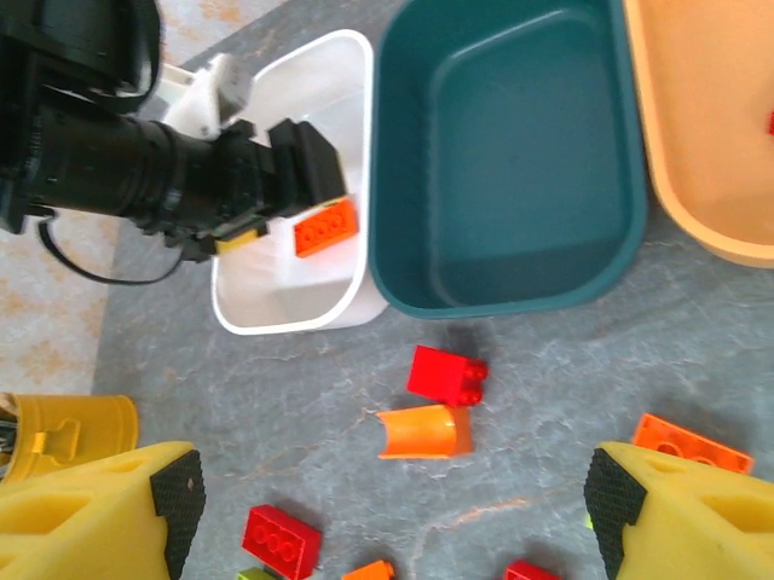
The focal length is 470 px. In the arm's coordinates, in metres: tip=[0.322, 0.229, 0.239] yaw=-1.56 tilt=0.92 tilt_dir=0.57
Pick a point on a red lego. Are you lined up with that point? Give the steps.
Red lego: pixel (281, 540)
Where the gripper would land if it went straight down: (614, 436)
Gap right in the image: about -0.243 m
Gap up in the image: about -0.079 m
Image right, in the arm's axes = (cos(yaw), sin(yaw)) = (cos(-1.56), sin(-1.56)) = (0.011, -1.000)
Image up, in the arm's axes = (-sin(yaw), cos(yaw)) = (1.000, 0.011)
Move = gap right * image right + gap up * image up = -0.243 * (0.011, -1.000) + (-0.079) * (1.000, 0.011) = (-0.082, 0.242) m
Goal = tip + move = (0.322, 0.229) + (-0.082, 0.242) = (0.240, 0.471) m
Length of the move = sqrt((-0.082)^2 + 0.242^2) = 0.256 m
Lined up (within 0.02 m)? 0.256 >= 0.02, so no
